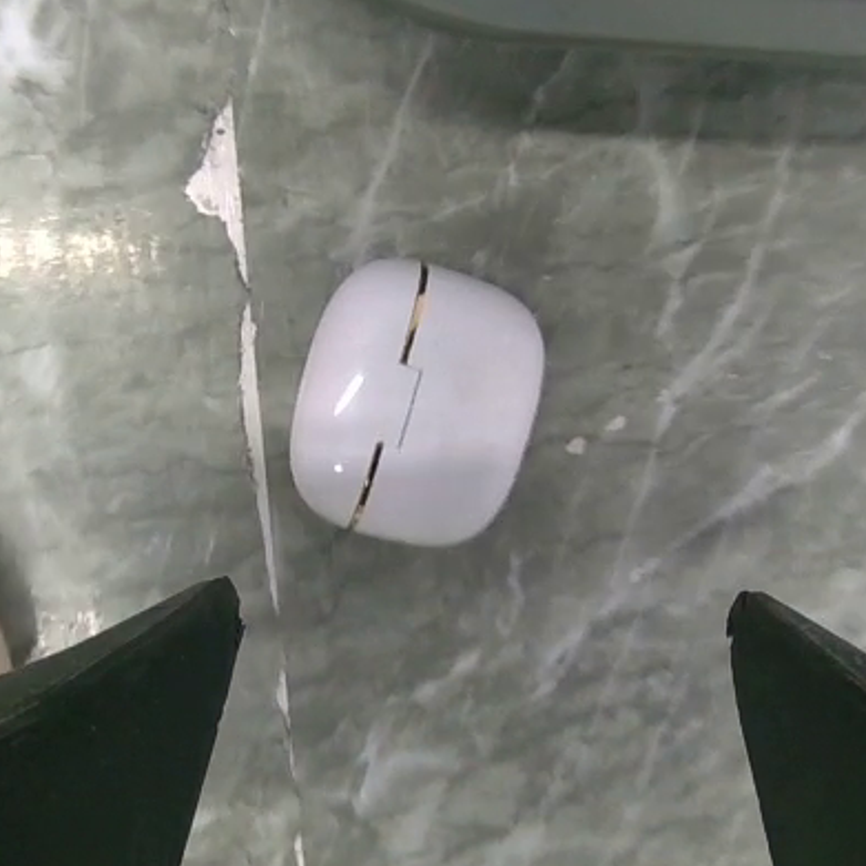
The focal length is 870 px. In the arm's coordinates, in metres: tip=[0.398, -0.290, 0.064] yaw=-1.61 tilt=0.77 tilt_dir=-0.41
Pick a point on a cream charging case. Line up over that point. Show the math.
Cream charging case: pixel (424, 368)
Spot straight below the gripper: (423, 546)
Gap right in the image: about -0.006 m
Gap up in the image: about 0.039 m
Image right, in the arm's axes = (cos(yaw), sin(yaw)) = (cos(-1.61), sin(-1.61)) = (-0.039, -0.999)
Image up, in the arm's axes = (-sin(yaw), cos(yaw)) = (0.999, -0.039)
Move = gap right * image right + gap up * image up = -0.006 * (-0.039, -0.999) + 0.039 * (0.999, -0.039) = (0.039, 0.004) m
Target = tip + move = (0.398, -0.290) + (0.039, 0.004) = (0.437, -0.286) m
Length of the move = sqrt(0.039^2 + 0.004^2) = 0.039 m
Lined up already (within 0.02 m)? 0.039 >= 0.02, so no
